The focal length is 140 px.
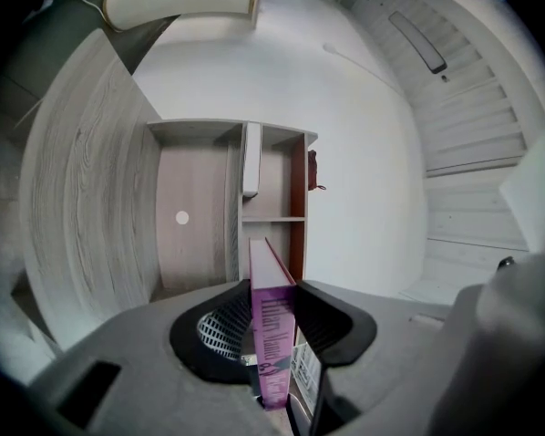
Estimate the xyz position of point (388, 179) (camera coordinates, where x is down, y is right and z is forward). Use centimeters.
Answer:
(-26.0, 78.6, 74.7)

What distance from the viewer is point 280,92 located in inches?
21.12

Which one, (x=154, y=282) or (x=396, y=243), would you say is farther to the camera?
(x=396, y=243)

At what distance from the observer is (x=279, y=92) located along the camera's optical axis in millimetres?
535

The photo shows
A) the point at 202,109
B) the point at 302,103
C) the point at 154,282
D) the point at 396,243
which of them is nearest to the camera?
the point at 154,282

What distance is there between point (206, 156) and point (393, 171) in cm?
115.5

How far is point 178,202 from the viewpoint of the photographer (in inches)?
18.05

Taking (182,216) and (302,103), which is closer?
(182,216)

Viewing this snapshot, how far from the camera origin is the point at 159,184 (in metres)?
0.436

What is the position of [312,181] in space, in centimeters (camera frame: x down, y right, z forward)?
(-12.3, 13.6, 45.2)

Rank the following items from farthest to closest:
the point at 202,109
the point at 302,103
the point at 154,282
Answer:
the point at 302,103 → the point at 202,109 → the point at 154,282

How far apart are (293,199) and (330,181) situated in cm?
23.6

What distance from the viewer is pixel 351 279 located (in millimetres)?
687

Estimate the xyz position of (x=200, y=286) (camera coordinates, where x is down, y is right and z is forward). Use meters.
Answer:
(0.279, -0.292, 0.488)

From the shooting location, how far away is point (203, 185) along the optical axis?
18.83 inches

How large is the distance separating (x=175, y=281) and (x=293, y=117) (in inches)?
34.95

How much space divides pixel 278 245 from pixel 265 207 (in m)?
0.168

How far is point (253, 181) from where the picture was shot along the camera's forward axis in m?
0.370

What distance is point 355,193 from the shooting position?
664mm

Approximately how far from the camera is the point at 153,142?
36.9 cm

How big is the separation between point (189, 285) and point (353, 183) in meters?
0.909

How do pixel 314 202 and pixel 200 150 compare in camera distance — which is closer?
pixel 200 150

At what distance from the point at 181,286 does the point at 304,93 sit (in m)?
1.090
